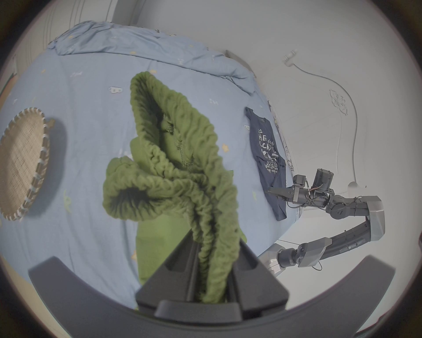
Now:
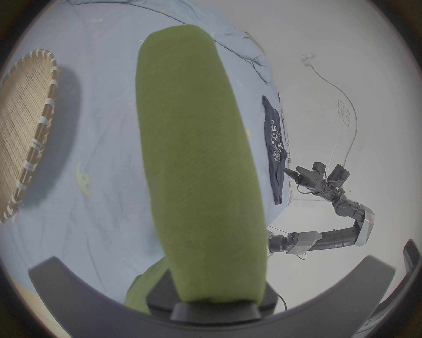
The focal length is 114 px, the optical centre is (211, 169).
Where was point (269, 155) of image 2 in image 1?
[259, 167]
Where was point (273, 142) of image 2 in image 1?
[265, 152]
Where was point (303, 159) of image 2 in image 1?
[308, 163]
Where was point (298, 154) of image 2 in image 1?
[301, 159]
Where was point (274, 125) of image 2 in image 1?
[263, 135]
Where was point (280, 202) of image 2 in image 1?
[284, 217]
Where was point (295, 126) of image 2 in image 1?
[292, 130]
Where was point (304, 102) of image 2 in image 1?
[295, 103]
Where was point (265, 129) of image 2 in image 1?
[251, 141]
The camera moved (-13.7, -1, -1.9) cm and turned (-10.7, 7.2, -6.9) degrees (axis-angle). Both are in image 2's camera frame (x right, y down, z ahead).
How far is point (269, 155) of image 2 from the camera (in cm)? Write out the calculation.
Match in image 1: (259, 167)
Lens distortion: too large to triangulate
Estimated depth ≈ 55.1 cm
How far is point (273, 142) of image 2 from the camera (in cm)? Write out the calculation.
Match in image 1: (265, 152)
Lens distortion: too large to triangulate
Estimated depth ≈ 62.9 cm
